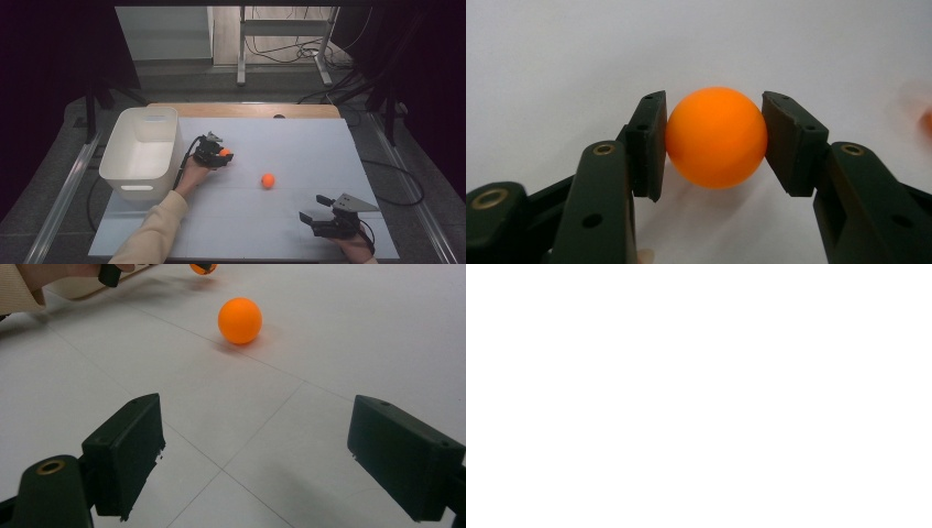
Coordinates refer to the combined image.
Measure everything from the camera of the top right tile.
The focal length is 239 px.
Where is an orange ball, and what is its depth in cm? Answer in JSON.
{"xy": [716, 136], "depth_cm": 8.3}
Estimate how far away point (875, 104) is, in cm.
15.5
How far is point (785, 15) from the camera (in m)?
0.184
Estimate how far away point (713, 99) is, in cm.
8.9
